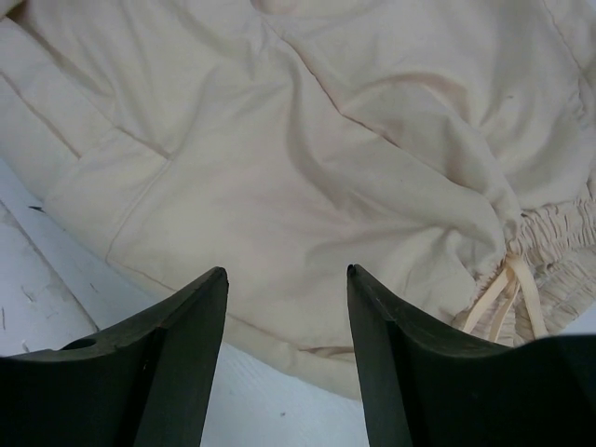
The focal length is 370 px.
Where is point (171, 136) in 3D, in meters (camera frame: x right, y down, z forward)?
(-0.111, -0.078, 0.319)

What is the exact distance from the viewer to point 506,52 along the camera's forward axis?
325mm

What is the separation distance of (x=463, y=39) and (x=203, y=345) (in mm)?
345

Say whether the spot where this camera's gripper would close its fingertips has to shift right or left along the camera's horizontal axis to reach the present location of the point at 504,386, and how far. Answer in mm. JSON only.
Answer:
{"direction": "right", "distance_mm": 28}

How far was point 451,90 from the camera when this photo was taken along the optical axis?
1.057ft

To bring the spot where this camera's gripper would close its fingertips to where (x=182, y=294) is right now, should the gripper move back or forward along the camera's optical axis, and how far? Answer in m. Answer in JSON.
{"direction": "back", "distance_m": 0.039}

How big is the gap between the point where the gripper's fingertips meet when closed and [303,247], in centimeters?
16.0

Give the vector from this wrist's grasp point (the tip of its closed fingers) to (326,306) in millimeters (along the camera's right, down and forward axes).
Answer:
(27, 47, 154)

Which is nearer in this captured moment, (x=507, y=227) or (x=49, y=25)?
(x=507, y=227)

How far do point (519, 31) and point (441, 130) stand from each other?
0.14 m

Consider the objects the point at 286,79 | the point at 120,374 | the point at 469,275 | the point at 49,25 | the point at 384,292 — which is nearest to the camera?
the point at 120,374

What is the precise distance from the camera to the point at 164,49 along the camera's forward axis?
1.070 ft

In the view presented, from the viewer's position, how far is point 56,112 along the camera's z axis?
314 mm

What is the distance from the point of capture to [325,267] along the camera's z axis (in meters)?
0.31

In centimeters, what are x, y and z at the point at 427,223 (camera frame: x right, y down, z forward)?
(10.0, -0.2, 28.7)

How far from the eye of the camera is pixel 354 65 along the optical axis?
0.32 m

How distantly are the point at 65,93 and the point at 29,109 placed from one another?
0.104ft

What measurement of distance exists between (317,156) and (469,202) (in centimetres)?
11.9

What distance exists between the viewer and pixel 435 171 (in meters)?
0.29

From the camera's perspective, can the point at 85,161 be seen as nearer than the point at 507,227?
No

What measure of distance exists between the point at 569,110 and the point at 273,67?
0.855ft

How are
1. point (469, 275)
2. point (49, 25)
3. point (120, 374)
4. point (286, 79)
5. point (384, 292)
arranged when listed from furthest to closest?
1. point (49, 25)
2. point (286, 79)
3. point (469, 275)
4. point (384, 292)
5. point (120, 374)

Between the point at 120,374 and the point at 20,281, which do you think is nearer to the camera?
the point at 120,374

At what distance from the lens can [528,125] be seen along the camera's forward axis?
12.54 inches

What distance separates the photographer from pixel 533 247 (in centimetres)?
27.8

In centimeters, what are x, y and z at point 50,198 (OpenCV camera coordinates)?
(-20.6, -2.3, 30.1)
